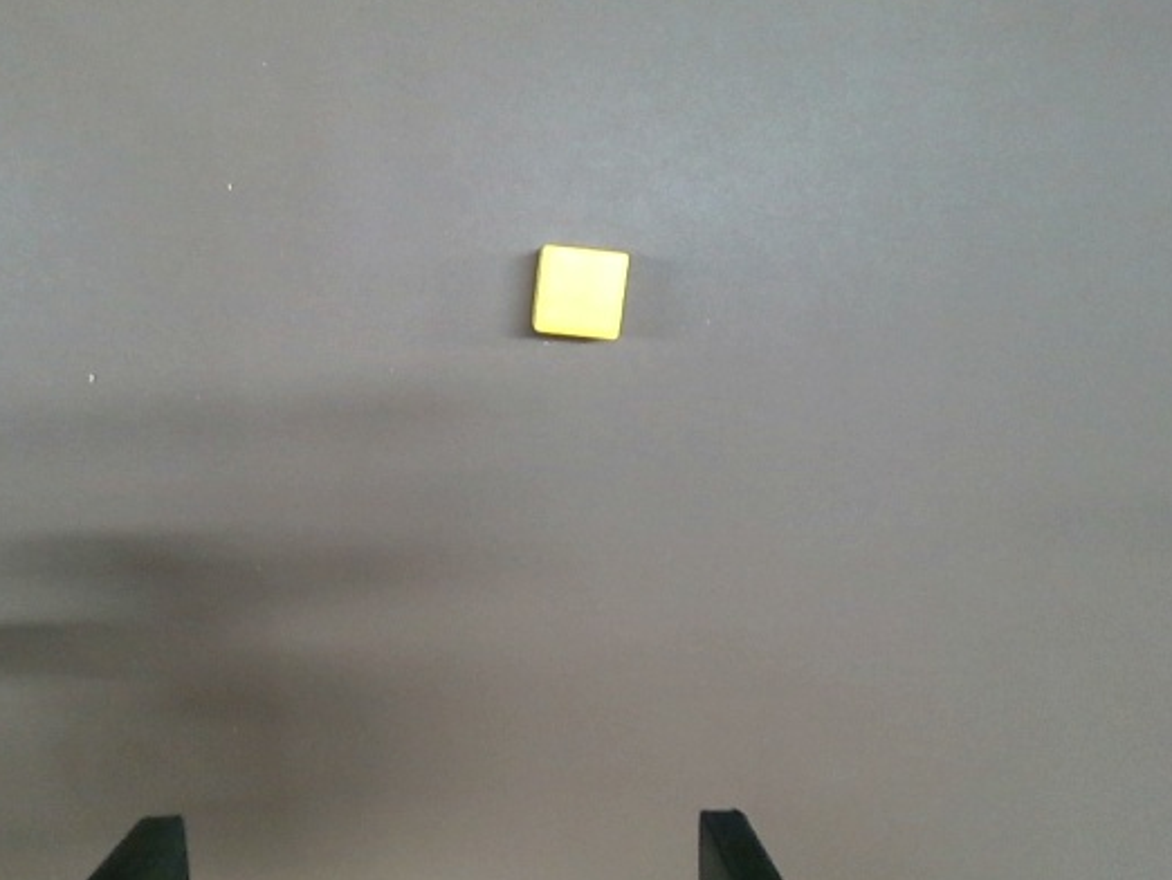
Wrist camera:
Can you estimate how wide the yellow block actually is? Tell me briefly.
5.5 centimetres or so.
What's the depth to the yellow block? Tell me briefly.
Maybe 52.1 centimetres.
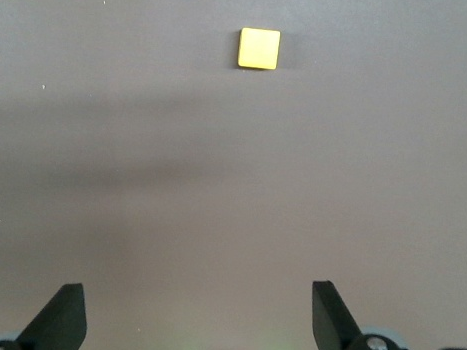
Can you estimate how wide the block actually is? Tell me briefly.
5.7 centimetres or so.
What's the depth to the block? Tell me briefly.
Maybe 52.7 centimetres.
